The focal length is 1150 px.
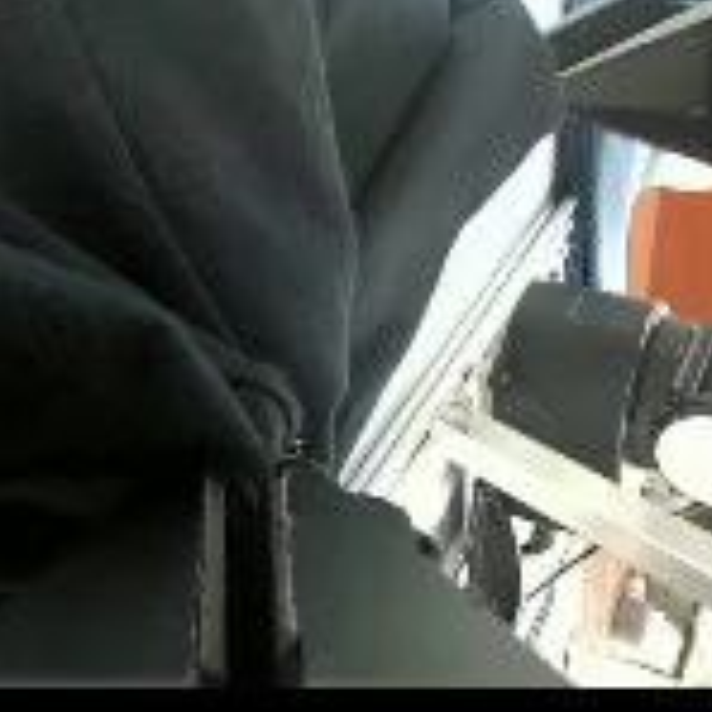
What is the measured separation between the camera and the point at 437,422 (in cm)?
57.7

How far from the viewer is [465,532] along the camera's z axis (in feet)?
2.14

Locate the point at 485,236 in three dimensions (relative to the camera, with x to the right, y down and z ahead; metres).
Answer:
(0.065, -0.061, 0.588)

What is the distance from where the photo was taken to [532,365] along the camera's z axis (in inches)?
25.08

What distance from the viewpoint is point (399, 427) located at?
531 millimetres

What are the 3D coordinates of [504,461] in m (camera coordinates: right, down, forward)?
(0.073, 0.052, 0.579)

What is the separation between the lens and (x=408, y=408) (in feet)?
1.76

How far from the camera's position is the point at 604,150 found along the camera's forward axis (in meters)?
0.70

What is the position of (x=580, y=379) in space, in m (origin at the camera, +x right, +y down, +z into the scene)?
(0.118, 0.012, 0.617)

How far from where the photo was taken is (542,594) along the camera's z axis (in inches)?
33.27

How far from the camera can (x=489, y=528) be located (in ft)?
2.23

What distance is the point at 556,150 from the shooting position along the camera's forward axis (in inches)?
26.43
